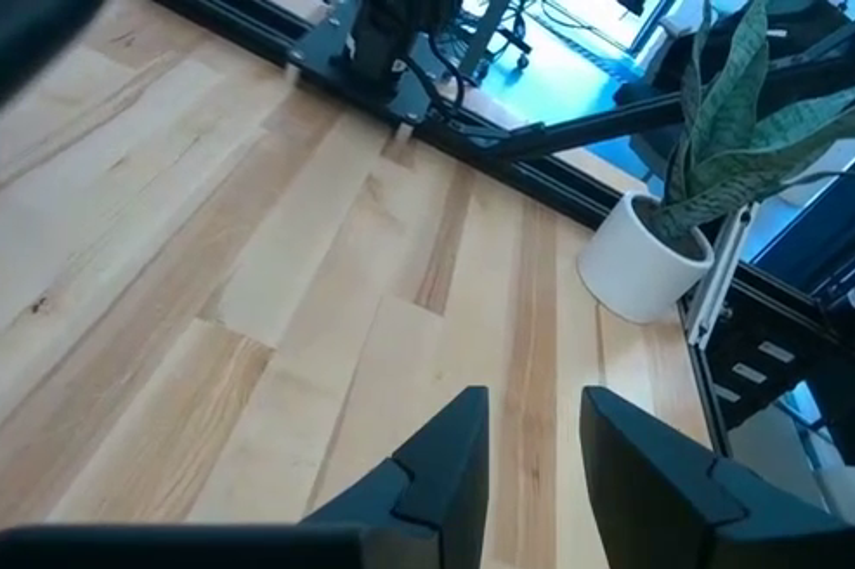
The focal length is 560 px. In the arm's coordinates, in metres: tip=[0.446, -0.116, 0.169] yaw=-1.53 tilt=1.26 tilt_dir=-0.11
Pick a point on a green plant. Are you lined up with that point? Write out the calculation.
Green plant: at (739, 158)
Where the gripper would land if it went straight down: below the image
Offset right in the image ≈ 0.191 m
Offset up in the image ≈ 0.310 m
Image right, in the arm's axes = (cos(yaw), sin(yaw)) = (cos(-1.53), sin(-1.53)) = (0.041, -0.999)
Image up, in the arm's axes = (-sin(yaw), cos(yaw)) = (0.999, 0.041)
Move = offset right × image right + offset up × image up = 0.191 × (0.041, -0.999) + 0.310 × (0.999, 0.041) = (0.318, -0.178) m
Goal = tip + move = (0.446, -0.116) + (0.318, -0.178) = (0.764, -0.294) m
Distance to move = √(0.318² + (-0.178)²) = 0.364 m
Lined up (within 0.02 m)? 0.364 ≥ 0.02, so no
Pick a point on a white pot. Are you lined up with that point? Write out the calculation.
White pot: at (640, 276)
Where the gripper would land if it went straight down: below the image
Offset right in the image ≈ 0.187 m
Offset up in the image ≈ 0.310 m
Image right, in the arm's axes = (cos(yaw), sin(yaw)) = (cos(-1.53), sin(-1.53)) = (0.041, -0.999)
Image up, in the arm's axes = (-sin(yaw), cos(yaw)) = (0.999, 0.041)
Move = offset right × image right + offset up × image up = 0.187 × (0.041, -0.999) + 0.310 × (0.999, 0.041) = (0.317, -0.174) m
Goal = tip + move = (0.446, -0.116) + (0.317, -0.174) = (0.763, -0.290) m
Distance to move = √(0.317² + (-0.174)²) = 0.362 m
Lined up (within 0.02 m)? 0.362 ≥ 0.02, so no
